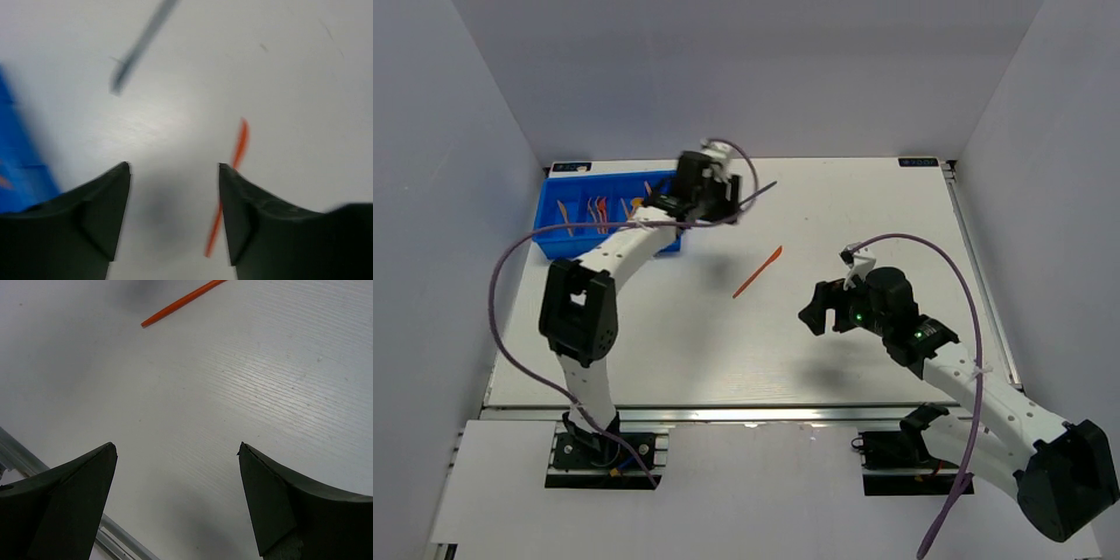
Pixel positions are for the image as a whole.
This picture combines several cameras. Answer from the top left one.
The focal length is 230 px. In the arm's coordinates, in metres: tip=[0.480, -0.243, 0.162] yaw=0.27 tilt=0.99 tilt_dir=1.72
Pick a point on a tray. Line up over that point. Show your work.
Tray: pixel (17, 157)
Where the gripper would land: (157, 165)
Offset right in the image ≈ -0.140 m
Offset up in the image ≈ 0.008 m
Image right, in the arm's axes = (cos(yaw), sin(yaw)) = (cos(0.27), sin(0.27)) = (0.964, 0.267)
Image up, in the arm's axes = (-sin(yaw), cos(yaw)) = (-0.267, 0.964)
Move = offset right × image right + offset up × image up = -0.140 × (0.964, 0.267) + 0.008 × (-0.267, 0.964) = (-0.137, -0.030) m
Target = tip + move = (0.480, -0.243) + (-0.137, -0.030) = (0.343, -0.273) m
Distance to move = √((-0.137)² + (-0.030)²) = 0.140 m
Already lined up (within 0.02 m)? 0.140 ≥ 0.02, so no
